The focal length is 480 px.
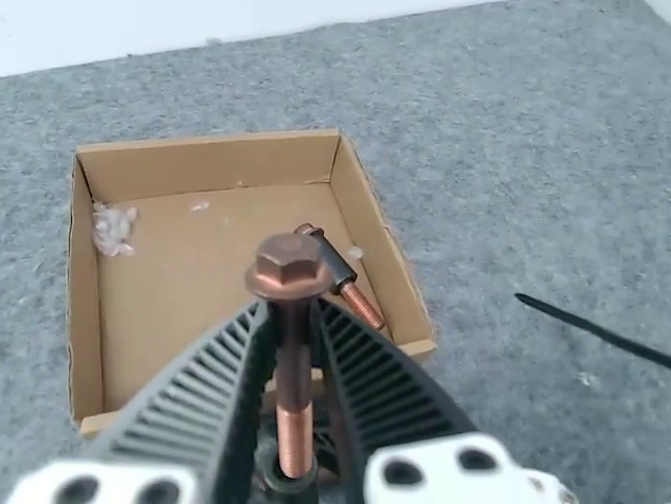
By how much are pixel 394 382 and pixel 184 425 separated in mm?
39

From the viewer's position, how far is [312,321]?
0.379ft

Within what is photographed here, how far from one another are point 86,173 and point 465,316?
20.9 centimetres

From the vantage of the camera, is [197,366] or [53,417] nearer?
[197,366]

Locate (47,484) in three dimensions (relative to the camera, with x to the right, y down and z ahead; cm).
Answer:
(-4.1, 3.3, 6.7)

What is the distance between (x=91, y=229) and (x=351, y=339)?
0.652ft

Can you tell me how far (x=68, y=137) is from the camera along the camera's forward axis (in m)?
0.302

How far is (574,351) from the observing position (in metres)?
0.244

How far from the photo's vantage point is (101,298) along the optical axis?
239mm

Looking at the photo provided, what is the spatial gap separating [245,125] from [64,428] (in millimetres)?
212

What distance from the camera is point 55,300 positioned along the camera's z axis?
24.4 centimetres

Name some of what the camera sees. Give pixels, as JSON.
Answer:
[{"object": "copper bolt", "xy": [291, 367]}]

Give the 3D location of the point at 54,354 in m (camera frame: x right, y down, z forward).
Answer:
(-0.135, 0.049, 0.230)

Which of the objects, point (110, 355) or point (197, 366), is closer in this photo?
point (197, 366)

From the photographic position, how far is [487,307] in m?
0.247

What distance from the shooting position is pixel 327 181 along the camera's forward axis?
304 millimetres

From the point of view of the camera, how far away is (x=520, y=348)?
0.784 feet

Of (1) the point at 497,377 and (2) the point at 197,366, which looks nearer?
(2) the point at 197,366
